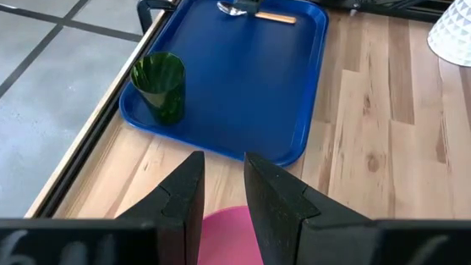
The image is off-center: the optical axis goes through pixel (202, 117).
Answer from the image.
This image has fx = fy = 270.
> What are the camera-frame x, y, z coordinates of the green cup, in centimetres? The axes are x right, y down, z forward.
(-7.7, -7.9, 48.1)
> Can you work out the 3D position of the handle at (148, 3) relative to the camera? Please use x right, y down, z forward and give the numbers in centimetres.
(-13.3, -27.7, 67.0)
